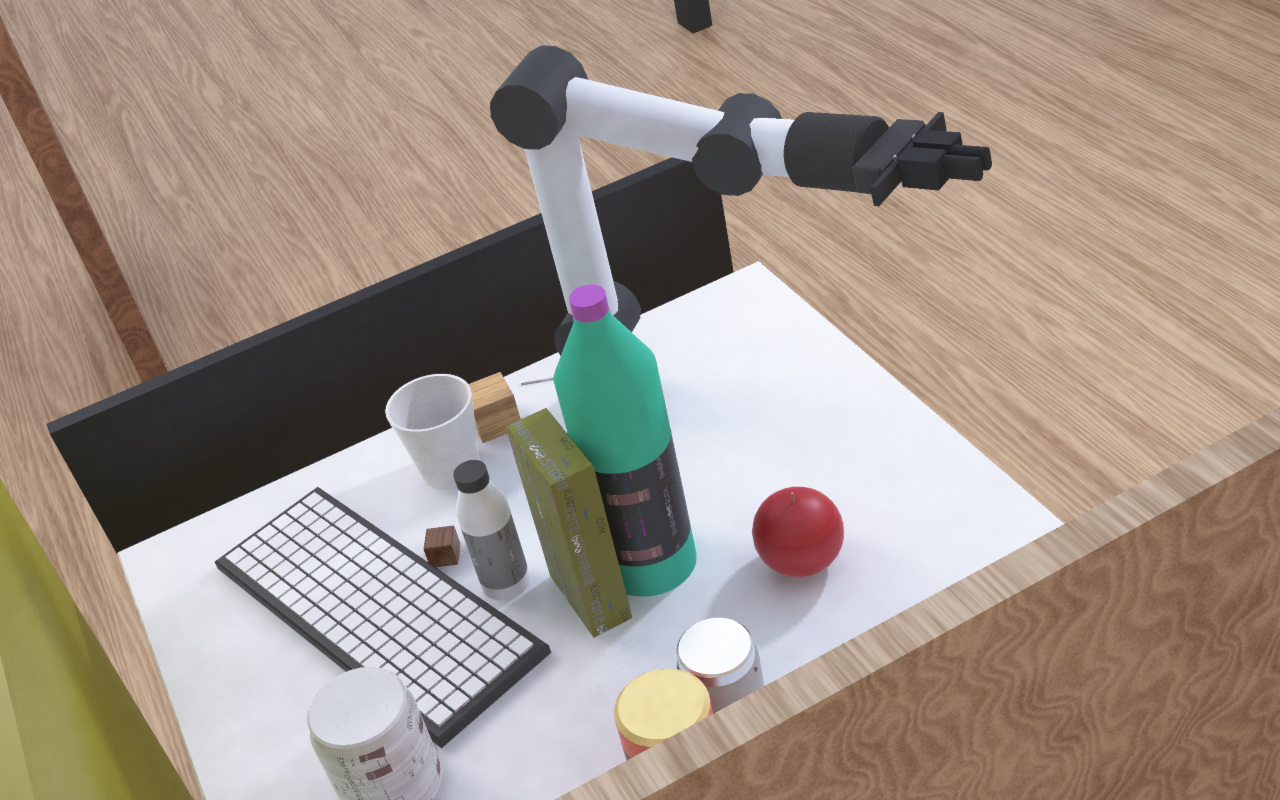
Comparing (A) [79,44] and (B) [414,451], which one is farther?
(A) [79,44]

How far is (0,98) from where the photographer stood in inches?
156.71

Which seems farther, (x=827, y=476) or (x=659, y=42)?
(x=659, y=42)

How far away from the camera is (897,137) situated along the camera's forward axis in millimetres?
1297

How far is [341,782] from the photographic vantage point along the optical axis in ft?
3.928

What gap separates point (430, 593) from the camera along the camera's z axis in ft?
4.634

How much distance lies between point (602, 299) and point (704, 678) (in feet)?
1.017

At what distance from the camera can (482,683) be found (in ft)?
4.310

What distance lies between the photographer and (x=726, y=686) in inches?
46.70

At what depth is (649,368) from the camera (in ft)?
4.104

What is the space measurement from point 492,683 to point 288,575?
266 mm

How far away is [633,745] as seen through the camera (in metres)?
1.131

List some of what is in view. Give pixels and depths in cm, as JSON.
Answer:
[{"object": "keyboard", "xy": [383, 610], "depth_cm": 140.2}, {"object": "cup", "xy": [429, 411], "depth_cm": 155.9}]

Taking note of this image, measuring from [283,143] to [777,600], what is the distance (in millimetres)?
2491

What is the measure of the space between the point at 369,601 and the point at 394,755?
253 mm

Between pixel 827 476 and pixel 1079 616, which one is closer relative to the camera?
pixel 1079 616

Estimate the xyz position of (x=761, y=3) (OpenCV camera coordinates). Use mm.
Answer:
(293, -957, 3652)

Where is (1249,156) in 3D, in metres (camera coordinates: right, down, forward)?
(1.139, -0.455, 2.827)
